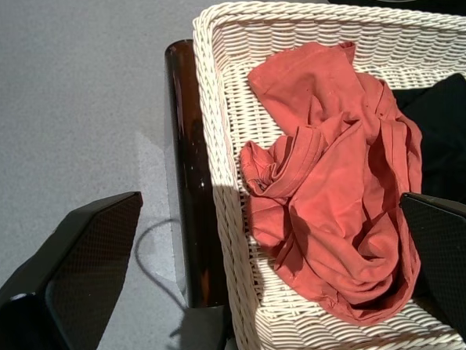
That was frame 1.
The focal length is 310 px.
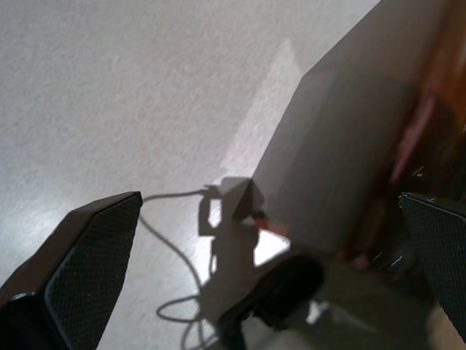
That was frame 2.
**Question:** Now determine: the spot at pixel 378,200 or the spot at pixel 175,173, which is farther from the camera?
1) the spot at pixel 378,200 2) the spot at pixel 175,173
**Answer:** 2)

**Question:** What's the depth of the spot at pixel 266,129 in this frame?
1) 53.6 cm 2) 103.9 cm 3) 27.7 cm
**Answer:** 1)

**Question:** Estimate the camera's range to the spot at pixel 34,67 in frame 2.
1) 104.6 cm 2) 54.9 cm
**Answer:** 2)

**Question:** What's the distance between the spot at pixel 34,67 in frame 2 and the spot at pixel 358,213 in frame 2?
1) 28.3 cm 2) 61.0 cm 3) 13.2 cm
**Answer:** 2)

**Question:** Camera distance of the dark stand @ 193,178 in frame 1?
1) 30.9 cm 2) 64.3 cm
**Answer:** 1)

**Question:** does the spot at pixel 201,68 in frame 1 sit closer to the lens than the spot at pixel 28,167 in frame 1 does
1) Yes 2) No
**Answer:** 1)

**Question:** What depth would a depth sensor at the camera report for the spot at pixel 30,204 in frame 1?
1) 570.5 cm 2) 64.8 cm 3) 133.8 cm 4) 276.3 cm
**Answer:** 2)

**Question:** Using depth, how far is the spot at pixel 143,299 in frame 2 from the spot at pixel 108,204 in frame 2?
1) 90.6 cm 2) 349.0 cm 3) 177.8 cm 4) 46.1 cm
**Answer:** 4)

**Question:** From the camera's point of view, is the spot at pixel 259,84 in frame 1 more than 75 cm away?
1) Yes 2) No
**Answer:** 2)

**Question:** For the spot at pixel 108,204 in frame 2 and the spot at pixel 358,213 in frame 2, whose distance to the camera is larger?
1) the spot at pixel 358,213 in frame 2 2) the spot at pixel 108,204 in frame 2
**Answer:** 1)

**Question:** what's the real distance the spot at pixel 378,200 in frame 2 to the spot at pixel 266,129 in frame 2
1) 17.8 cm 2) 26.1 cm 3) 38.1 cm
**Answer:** 3)

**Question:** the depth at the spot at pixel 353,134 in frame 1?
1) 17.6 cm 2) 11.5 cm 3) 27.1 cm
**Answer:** 3)

